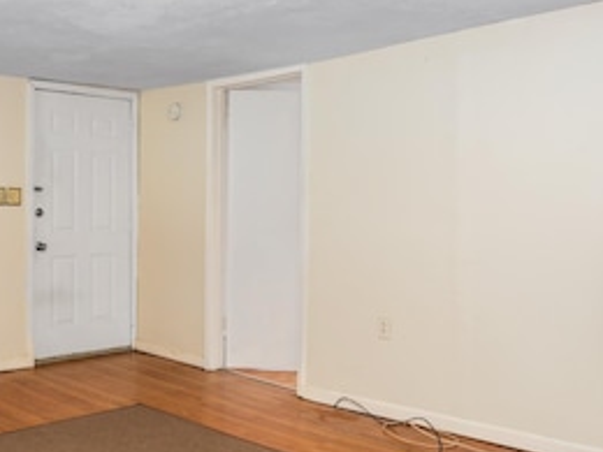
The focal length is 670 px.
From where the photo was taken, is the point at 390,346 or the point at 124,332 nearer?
the point at 390,346

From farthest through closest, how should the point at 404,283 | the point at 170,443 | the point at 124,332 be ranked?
the point at 124,332 > the point at 404,283 > the point at 170,443

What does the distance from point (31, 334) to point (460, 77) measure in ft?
11.3

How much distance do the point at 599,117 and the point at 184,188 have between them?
9.33 feet

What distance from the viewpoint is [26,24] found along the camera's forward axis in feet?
10.7

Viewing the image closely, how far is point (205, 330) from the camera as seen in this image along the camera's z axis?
16.9 ft

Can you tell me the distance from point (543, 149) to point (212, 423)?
2300 millimetres

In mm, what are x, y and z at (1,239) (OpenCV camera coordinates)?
(-2229, 105, 4606)

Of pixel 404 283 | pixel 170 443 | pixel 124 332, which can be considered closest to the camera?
pixel 170 443

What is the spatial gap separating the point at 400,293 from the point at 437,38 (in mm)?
1468

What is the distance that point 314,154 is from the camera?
4.51m

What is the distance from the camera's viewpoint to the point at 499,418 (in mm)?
3835

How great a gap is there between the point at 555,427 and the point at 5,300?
3.58m

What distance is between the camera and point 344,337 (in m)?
4.40

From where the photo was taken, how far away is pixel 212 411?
4.13 m

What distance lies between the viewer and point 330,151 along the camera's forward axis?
4.44 m

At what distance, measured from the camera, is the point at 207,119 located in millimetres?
5070

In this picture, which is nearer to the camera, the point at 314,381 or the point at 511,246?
the point at 511,246

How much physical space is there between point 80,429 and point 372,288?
1.94 metres

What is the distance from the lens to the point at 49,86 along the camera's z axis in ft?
16.0

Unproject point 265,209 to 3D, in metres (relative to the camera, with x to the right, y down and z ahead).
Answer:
(-0.31, -0.12, 5.19)

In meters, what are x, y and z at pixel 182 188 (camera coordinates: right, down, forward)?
(-0.97, -0.30, 5.25)
